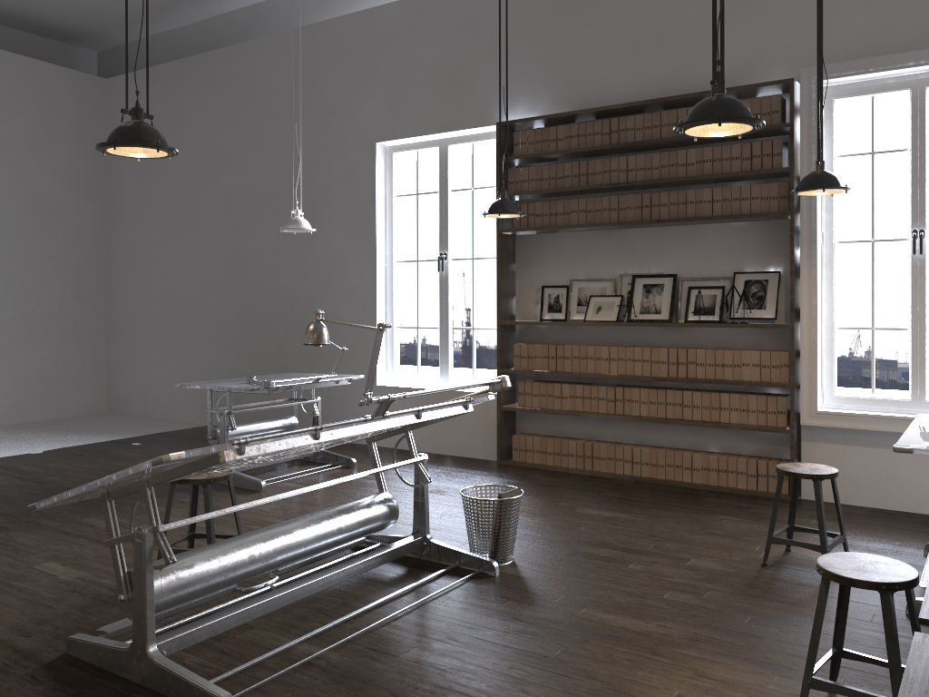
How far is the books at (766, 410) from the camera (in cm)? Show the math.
Opposite edges: (766, 395), (766, 425)
Actual size ≈ 22.4 cm
Size in the image = 425 - 395 = 30 px
Focal length ≈ 800 px
Distance = focal length × actual size / size in the image = 800 × 22.4 / 30 = 597.3 cm
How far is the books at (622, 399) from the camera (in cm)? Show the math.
Opposite edges: (623, 386), (623, 414)
Actual size ≈ 22.9 cm
Size in the image = 414 - 386 = 28 px
Distance = focal length × actual size / size in the image = 800 × 22.9 / 28 = 654.3 cm
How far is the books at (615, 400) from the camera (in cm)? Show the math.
Opposite edges: (615, 387), (615, 414)
Actual size ≈ 22.2 cm
Size in the image = 414 - 387 = 27 px
Distance = focal length × actual size / size in the image = 800 × 22.2 / 27 = 657.8 cm
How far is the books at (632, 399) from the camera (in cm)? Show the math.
Opposite edges: (632, 387), (631, 415)
Actual size ≈ 22.8 cm
Size in the image = √((632 - 631)² + (415 - 387)²) = 28 px
Distance = focal length × actual size / size in the image = 800 × 22.8 / 28 = 651.4 cm
